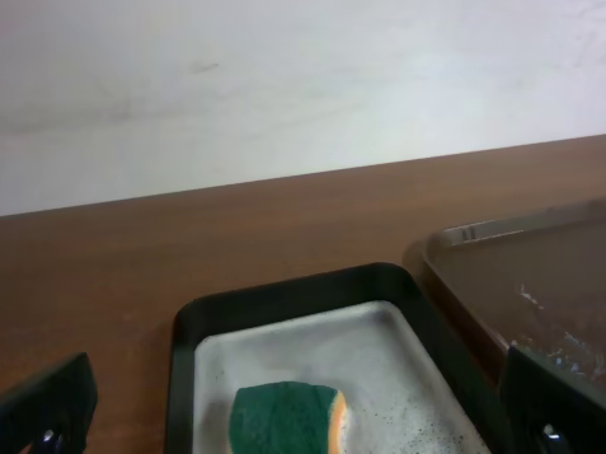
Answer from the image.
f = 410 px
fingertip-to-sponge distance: 16 centimeters
